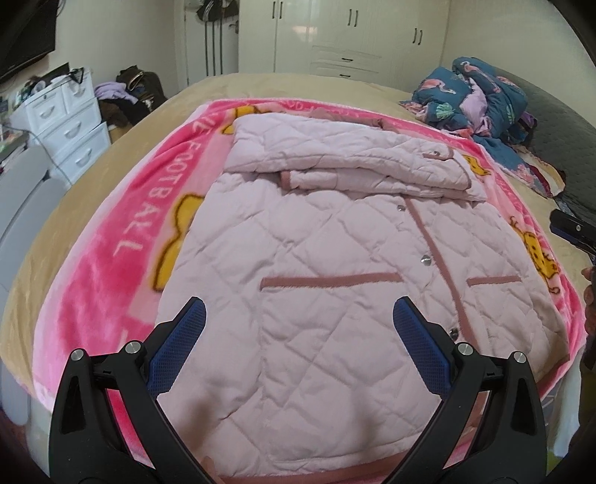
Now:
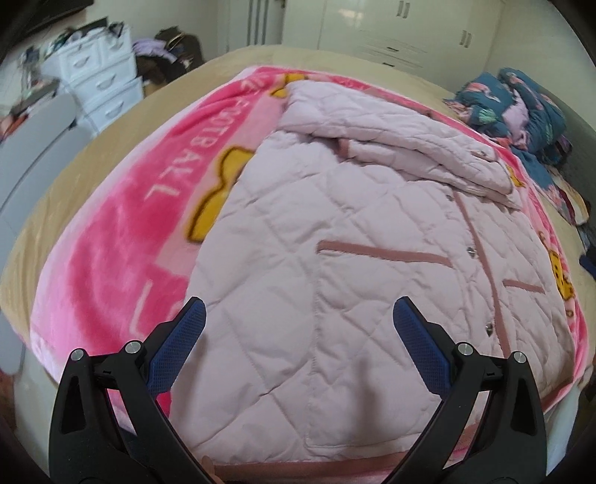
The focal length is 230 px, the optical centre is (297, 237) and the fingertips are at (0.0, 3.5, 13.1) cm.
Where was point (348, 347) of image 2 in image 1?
[291, 374]
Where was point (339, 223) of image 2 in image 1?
[281, 259]
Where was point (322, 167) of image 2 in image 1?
[265, 204]
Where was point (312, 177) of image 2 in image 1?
[255, 216]
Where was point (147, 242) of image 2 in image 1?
[119, 296]
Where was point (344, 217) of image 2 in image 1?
[285, 251]
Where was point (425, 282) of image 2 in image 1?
[368, 303]
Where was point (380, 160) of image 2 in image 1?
[323, 185]
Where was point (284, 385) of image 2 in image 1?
[240, 410]
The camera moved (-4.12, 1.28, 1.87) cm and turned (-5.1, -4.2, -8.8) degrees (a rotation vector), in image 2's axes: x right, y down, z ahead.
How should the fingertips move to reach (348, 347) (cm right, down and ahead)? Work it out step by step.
In image 1: (291, 374)
Lens distortion: too large to triangulate
Depth by eye ≈ 14.2 cm
Right of the camera ≈ 3.5 cm
Down from the camera ≈ 7.6 cm
Offset = (right, down, depth) − fingertips = (3.5, 7.6, 14.2) − (0.0, 3.5, 13.1) = (3.5, 4.1, 1.1) cm
Would the fingertips close on that exact spot? no
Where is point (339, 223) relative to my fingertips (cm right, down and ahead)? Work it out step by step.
In image 1: (281, 259)
Lens distortion: small
Corrected for the turn = (281, 259) rotated by (5.1, 4.2, 8.8) degrees = (296, 237)
Disparity in x = 296 − 339 = -43 px
Pixels from centre = 296 − 297 = -1 px
Depth = (focal length × move right − pixels from centre × move ahead) / disparity = (230 × (-4.12) − (-1) × 1.87) / (-43) = (-947.6 − (-1.87)) / (-43) = -945.73 / (-43) = 22.0 cm
Right of the camera = (x − centre x) × depth / focal length = (339 − 297) × 22.0 / 230 = 4.0 cm
Down from the camera = (y − centre y) × depth / focal length = (223 − 237) × 22.0 / 230 = -1.3 cm
Offset = (right, down, depth) − fingertips = (4.0, -1.3, 22.0) − (0.0, 3.5, 13.1) = (4.0, -4.8, 8.9) cm
Would the fingertips close on that exact spot? no
